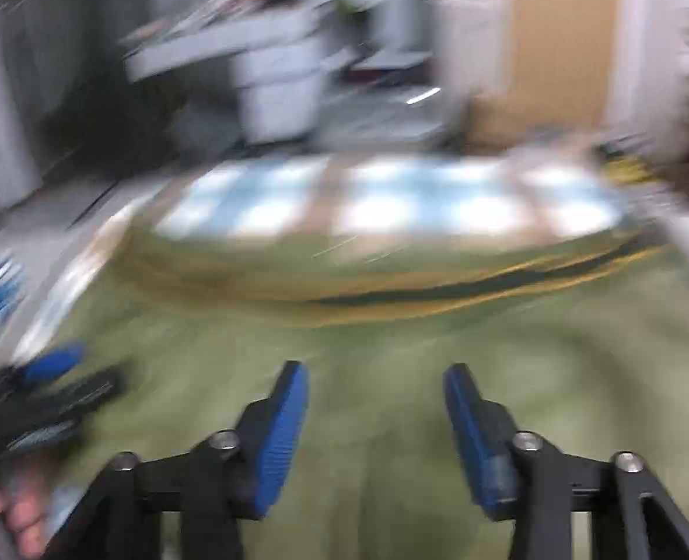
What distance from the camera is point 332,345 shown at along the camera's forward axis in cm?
27.6

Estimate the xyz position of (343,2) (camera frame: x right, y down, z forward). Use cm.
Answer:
(-3.8, -122.7, 125.2)

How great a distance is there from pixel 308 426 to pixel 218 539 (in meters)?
0.184

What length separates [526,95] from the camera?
5.173 feet

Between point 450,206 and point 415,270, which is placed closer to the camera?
point 415,270

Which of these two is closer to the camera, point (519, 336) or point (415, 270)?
point (519, 336)

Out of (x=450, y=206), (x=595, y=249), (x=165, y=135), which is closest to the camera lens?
(x=595, y=249)

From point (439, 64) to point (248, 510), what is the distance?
146.9 cm

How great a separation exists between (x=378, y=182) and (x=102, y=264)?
387 millimetres

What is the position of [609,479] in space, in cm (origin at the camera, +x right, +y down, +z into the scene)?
(6.1, 4.9, 5.8)

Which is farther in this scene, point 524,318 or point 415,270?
point 415,270

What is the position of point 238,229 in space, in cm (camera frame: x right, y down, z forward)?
(-12.8, -5.9, 41.6)

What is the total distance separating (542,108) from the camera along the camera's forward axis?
1.607 m

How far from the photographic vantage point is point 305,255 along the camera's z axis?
36.6 centimetres

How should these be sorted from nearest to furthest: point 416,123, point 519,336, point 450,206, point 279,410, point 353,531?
1. point 279,410
2. point 353,531
3. point 519,336
4. point 450,206
5. point 416,123

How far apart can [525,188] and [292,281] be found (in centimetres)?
32.8

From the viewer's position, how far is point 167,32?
1.226 metres

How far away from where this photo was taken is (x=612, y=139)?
1316 mm

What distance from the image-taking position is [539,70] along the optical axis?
4.821ft

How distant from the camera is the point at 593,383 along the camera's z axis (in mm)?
203

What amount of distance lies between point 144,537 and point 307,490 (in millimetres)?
158

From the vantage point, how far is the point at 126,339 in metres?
0.288

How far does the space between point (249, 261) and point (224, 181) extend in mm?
228
